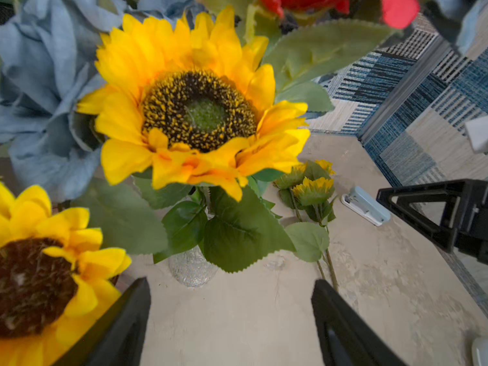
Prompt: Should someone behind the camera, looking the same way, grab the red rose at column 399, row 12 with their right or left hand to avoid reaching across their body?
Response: right

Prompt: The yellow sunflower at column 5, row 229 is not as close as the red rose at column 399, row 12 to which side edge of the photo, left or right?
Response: right

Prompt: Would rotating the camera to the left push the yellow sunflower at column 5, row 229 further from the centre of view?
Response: no

